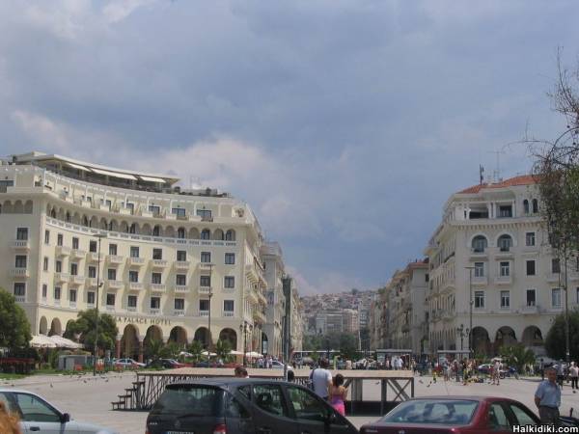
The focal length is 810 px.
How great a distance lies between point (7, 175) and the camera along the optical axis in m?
78.1

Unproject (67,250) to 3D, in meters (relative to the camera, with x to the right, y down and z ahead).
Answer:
(-21.38, 3.20, 78.19)

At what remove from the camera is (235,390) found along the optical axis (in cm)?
1222

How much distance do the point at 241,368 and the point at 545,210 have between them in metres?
7.83

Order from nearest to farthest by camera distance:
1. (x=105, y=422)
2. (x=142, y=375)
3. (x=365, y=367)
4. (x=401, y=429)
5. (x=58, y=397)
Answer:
(x=401, y=429) < (x=105, y=422) < (x=142, y=375) < (x=58, y=397) < (x=365, y=367)

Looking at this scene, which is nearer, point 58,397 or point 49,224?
point 58,397

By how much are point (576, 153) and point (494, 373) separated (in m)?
41.3

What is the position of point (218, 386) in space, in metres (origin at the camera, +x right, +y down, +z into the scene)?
(-1.06, 2.52, 12.12)

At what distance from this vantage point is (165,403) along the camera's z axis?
12.4m

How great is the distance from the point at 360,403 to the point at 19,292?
54.4 metres

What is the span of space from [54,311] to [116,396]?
144 ft

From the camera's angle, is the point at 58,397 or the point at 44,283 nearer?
the point at 58,397

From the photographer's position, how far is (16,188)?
7594 cm

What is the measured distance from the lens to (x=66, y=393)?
3653 cm

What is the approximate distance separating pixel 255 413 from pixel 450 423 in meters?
2.90

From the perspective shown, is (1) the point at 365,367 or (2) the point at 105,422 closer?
(2) the point at 105,422

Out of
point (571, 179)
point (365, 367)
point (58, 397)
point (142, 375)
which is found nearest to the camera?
point (571, 179)

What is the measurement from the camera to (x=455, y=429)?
35.7ft

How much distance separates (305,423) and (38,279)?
65.0 m

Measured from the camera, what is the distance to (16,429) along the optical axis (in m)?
3.88

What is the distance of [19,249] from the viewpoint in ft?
244

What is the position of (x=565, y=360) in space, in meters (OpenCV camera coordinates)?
(23.09, 12.01, 68.19)

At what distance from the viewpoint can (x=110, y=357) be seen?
259ft
